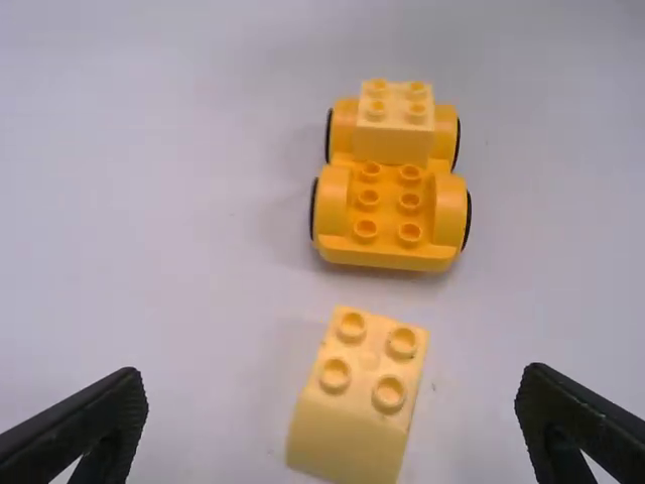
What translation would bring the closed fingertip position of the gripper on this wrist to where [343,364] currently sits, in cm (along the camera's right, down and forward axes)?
(0.3, 0.0, 2.0)

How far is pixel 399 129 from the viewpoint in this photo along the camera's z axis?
155mm

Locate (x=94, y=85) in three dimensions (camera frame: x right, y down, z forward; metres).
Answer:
(-0.149, -0.101, 0.245)

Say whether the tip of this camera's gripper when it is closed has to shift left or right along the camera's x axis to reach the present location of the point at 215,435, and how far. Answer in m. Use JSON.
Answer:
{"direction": "left", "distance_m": 0.037}

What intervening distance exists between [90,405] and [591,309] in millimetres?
164

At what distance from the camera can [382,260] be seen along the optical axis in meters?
0.145

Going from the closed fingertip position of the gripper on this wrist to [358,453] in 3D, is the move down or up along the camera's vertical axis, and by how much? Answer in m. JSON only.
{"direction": "down", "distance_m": 0.022}

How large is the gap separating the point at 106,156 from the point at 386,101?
5.76 inches

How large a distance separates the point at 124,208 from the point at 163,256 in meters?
0.038

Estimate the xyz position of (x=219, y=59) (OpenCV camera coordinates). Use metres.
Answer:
(-0.075, -0.124, 0.262)

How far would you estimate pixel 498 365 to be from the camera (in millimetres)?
136

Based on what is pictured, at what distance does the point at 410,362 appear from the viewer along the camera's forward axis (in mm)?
117

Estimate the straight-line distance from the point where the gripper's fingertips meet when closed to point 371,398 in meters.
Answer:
0.021

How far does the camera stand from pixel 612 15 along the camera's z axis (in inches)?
11.82

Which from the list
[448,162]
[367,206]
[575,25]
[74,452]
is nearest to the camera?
[74,452]

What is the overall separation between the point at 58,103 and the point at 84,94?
0.015 metres

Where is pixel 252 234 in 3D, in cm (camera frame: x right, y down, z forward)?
(-3.4, -0.5, 17.2)

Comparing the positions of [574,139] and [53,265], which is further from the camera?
[574,139]

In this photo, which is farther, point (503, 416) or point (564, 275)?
point (564, 275)

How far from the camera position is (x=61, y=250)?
0.167 metres

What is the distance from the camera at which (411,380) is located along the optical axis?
113 millimetres

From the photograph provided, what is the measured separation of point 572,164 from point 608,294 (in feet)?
0.254

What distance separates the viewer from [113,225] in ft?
0.574

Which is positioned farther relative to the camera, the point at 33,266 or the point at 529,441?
the point at 33,266

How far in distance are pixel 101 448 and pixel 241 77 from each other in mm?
225

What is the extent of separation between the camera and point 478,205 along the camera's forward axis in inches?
7.18

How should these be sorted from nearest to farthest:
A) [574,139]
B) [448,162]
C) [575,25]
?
[448,162] → [574,139] → [575,25]
